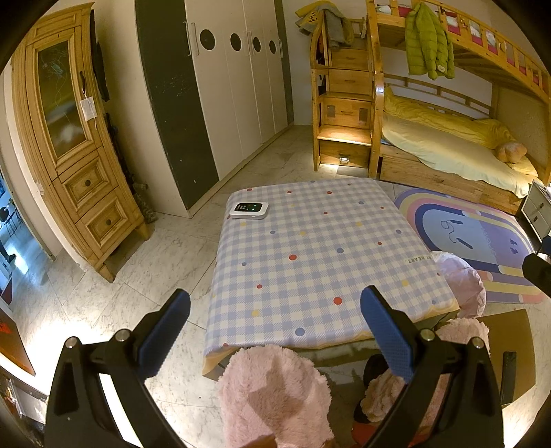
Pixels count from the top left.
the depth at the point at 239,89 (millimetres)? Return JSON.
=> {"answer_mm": 1392}
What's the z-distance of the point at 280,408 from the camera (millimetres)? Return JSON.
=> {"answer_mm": 201}
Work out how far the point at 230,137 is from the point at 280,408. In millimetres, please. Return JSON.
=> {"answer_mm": 1617}
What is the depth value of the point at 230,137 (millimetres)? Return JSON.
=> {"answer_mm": 1468}
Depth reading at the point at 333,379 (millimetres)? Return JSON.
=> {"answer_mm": 555}
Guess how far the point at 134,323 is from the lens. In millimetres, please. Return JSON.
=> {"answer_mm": 751}
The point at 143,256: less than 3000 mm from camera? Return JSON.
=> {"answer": true}
